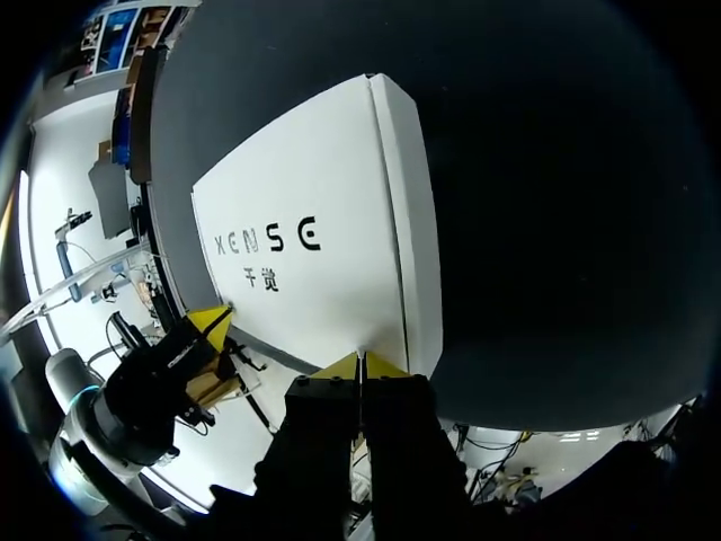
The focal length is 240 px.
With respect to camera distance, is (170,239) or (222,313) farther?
(170,239)

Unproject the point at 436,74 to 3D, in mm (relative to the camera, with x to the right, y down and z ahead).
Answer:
(35, -93, 80)

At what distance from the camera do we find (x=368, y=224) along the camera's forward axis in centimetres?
8.5

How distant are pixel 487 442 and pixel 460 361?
93.4cm

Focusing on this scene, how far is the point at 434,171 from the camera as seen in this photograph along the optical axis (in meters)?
0.101

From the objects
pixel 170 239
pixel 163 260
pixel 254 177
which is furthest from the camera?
pixel 163 260

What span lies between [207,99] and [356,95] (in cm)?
26.1

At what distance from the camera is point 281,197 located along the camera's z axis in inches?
3.94

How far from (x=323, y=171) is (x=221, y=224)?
0.337 feet

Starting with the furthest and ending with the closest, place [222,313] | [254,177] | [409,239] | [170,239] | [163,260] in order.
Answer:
[163,260] > [170,239] > [222,313] > [254,177] > [409,239]

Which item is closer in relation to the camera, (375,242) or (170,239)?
(375,242)

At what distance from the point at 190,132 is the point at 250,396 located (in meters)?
3.919

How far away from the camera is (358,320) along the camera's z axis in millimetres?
102

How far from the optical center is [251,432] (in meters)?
3.023

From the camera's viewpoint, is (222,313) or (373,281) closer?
(373,281)

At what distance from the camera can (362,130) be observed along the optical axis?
0.240 ft

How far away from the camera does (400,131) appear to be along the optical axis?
0.074 meters

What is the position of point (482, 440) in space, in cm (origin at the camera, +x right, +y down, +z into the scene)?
(47.4, 66.9, 67.3)

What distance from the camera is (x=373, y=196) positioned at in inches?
3.16

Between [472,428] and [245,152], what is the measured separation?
3.371 ft

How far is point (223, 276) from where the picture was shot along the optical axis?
0.581 feet

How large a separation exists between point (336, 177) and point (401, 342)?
71 mm

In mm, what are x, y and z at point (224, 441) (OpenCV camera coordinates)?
(-2180, 2683, 2539)
